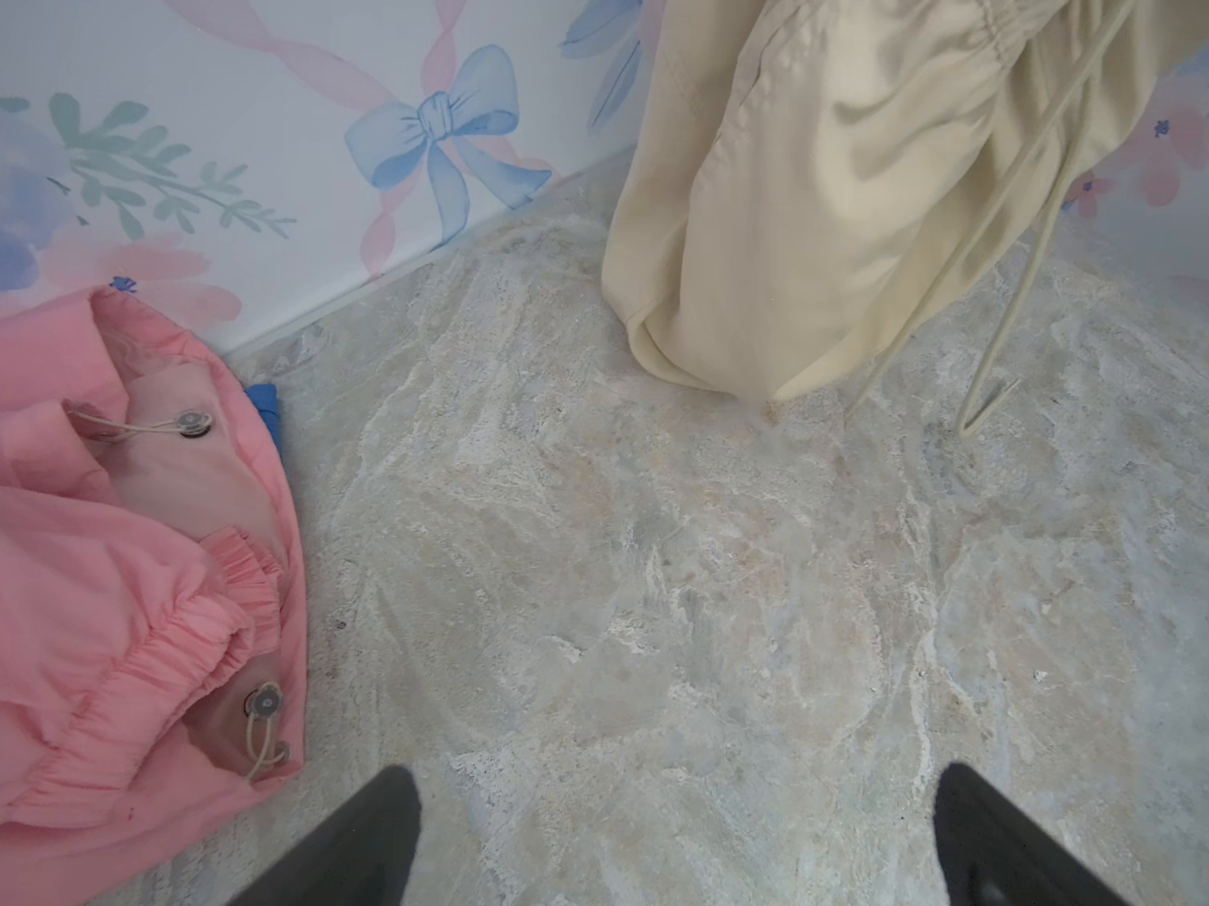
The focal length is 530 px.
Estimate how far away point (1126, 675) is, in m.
0.335
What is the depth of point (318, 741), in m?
0.299
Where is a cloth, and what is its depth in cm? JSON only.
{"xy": [839, 127], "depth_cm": 21.5}
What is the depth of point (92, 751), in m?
0.207
